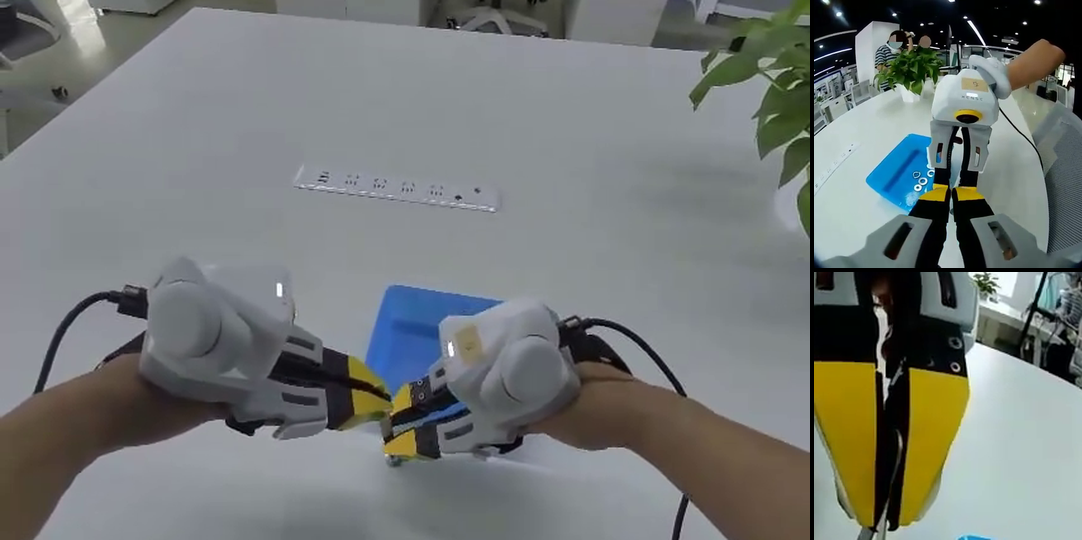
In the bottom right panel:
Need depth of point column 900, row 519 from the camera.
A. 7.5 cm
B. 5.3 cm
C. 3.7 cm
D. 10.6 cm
A
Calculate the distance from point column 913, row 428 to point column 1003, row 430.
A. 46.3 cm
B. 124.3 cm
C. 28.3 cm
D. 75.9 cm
C
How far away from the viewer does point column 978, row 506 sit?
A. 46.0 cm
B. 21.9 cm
B
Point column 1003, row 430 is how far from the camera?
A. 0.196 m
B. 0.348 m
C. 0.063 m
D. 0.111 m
B
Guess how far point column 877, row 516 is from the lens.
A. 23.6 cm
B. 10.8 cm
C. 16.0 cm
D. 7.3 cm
D
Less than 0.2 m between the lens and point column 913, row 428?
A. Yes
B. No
A
